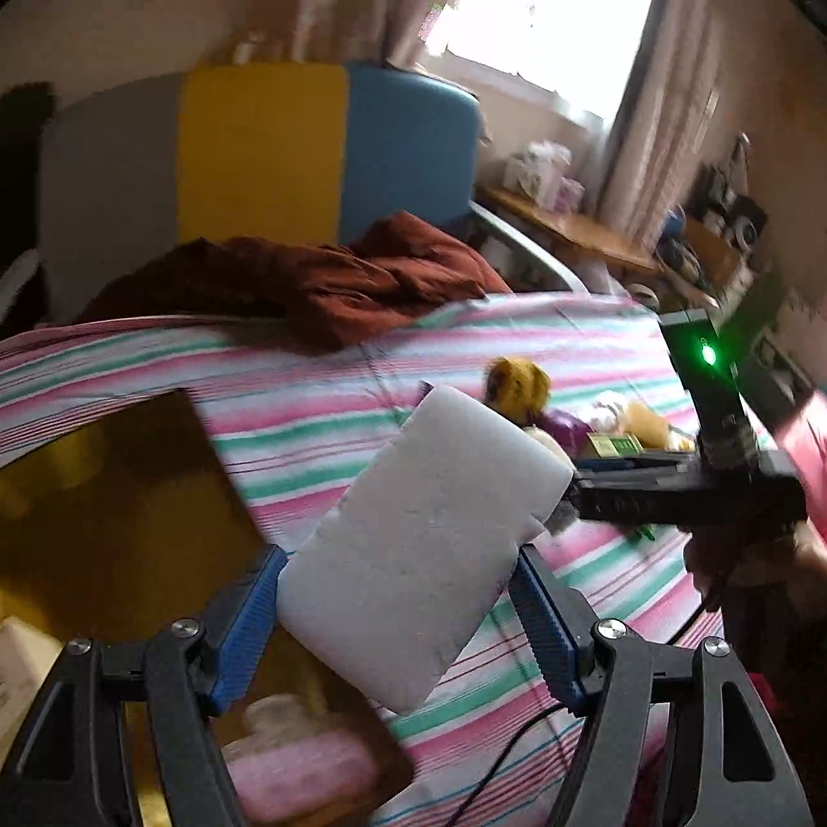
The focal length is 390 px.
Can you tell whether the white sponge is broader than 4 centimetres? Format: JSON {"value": true}
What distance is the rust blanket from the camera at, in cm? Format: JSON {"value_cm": 37.1}
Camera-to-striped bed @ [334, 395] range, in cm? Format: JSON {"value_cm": 33.9}
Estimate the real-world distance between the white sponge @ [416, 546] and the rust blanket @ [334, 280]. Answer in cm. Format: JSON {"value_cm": 33.1}
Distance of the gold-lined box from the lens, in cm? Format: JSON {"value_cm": 22.0}
